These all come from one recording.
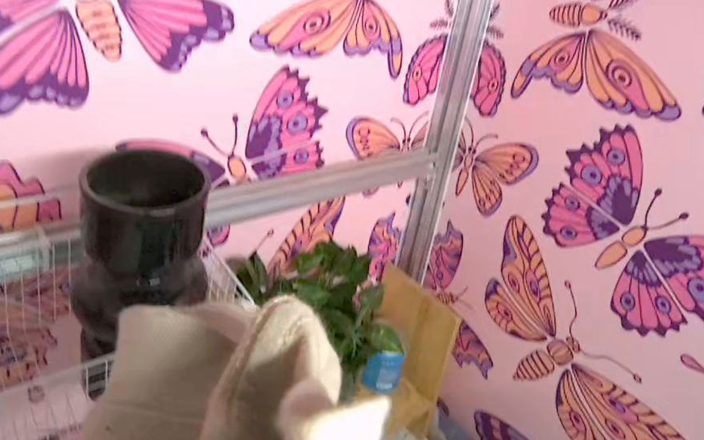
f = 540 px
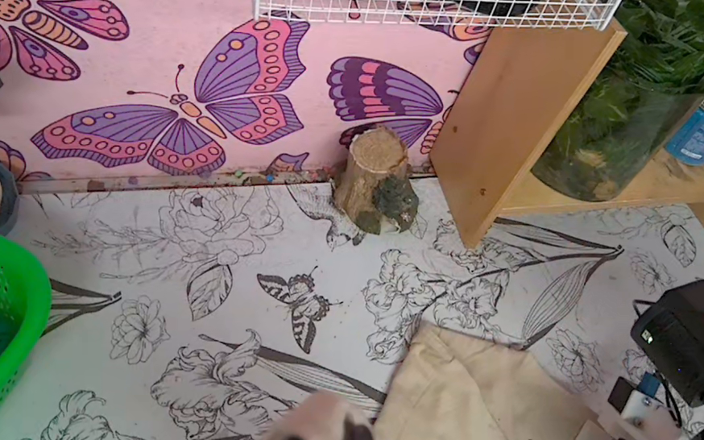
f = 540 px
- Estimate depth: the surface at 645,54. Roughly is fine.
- 488 millimetres
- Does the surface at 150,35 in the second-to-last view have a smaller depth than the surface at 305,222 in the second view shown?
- Yes
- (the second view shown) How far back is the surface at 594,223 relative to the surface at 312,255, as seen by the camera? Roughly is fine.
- 101 millimetres
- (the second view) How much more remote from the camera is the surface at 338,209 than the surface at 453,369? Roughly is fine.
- 92 millimetres
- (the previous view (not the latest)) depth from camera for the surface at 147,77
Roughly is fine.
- 511 millimetres
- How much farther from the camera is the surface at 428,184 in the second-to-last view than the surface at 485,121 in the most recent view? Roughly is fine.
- 233 millimetres
